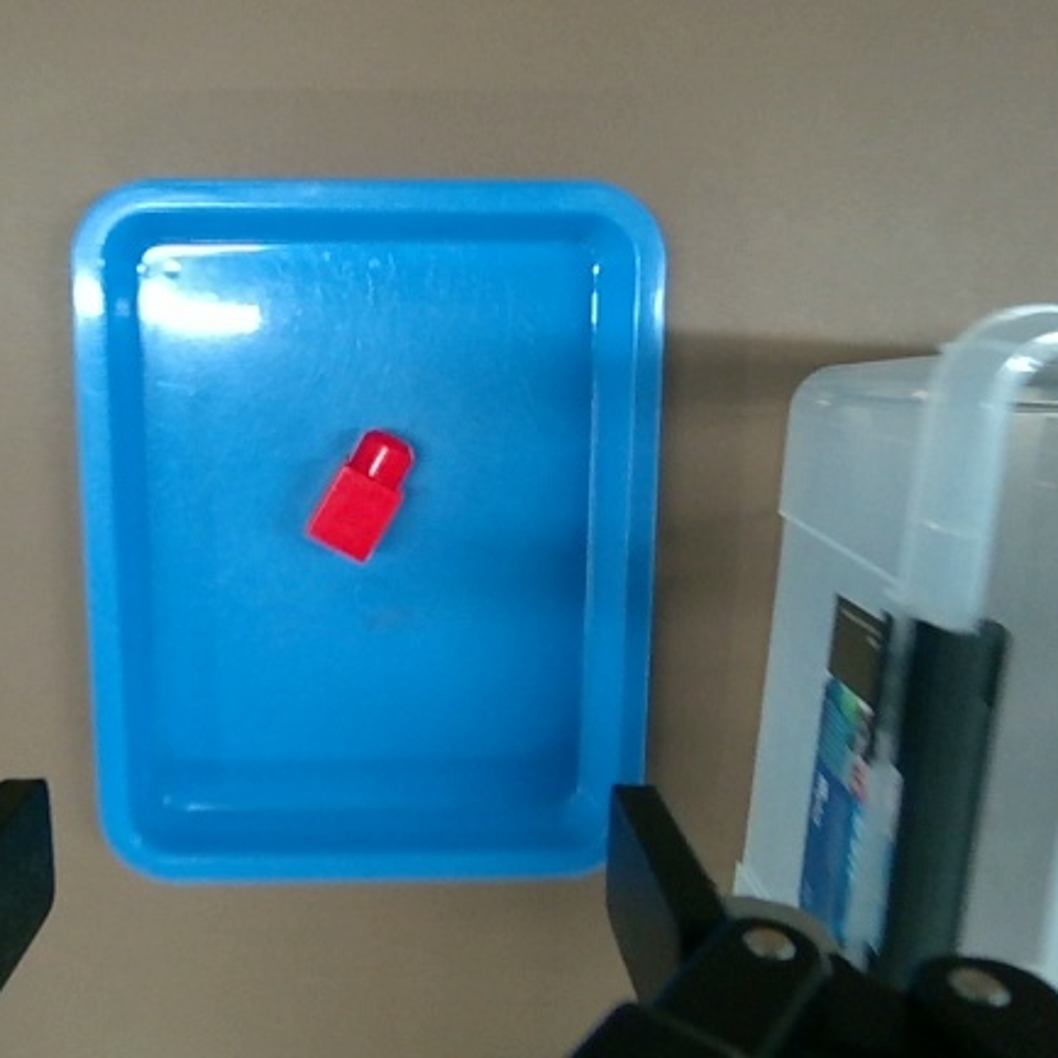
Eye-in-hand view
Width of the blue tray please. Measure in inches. 10.6
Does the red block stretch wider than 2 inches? no
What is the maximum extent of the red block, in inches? 2.4
